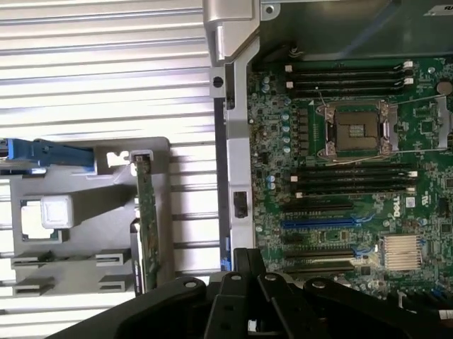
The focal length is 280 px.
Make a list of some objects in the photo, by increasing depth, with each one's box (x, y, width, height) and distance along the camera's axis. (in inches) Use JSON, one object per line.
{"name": "gray metal computer case", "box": [203, 0, 250, 249], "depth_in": 8.1}
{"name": "white plastic cube", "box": [41, 195, 33, 34], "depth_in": 9.2}
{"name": "blue plastic part", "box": [7, 138, 88, 33], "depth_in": 9.7}
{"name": "silver heat sink", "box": [384, 234, 37, 37], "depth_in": 13.8}
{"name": "green computer motherboard", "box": [248, 58, 205, 238], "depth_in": 13.8}
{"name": "blue plastic part", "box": [280, 218, 81, 11], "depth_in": 13.9}
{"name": "blue plastic part", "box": [352, 246, 22, 12], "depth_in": 14.0}

